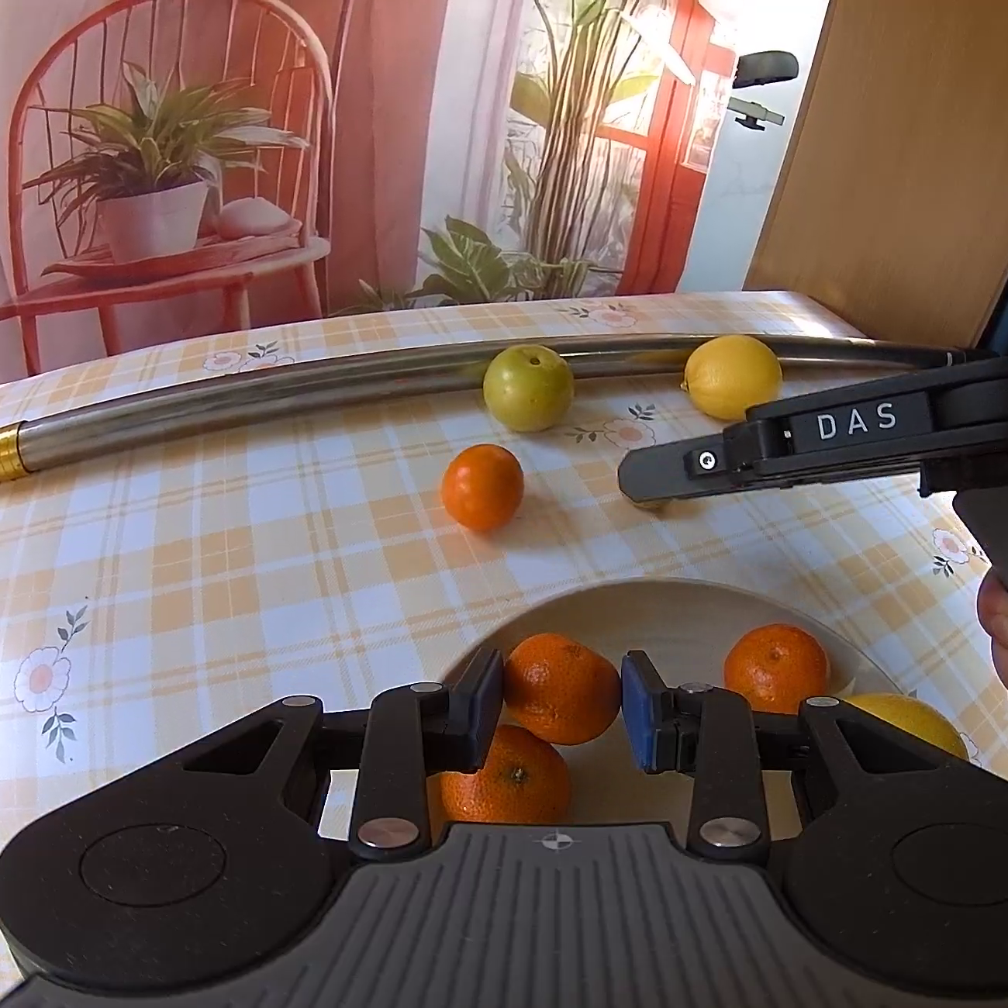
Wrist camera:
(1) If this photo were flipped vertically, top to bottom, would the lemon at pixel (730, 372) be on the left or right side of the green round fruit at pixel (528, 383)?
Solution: right
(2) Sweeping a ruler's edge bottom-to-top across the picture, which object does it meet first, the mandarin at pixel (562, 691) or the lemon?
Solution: the mandarin
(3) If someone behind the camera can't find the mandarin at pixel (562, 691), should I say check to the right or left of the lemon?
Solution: left
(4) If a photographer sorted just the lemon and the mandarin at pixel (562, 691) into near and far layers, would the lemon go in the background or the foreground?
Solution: the background
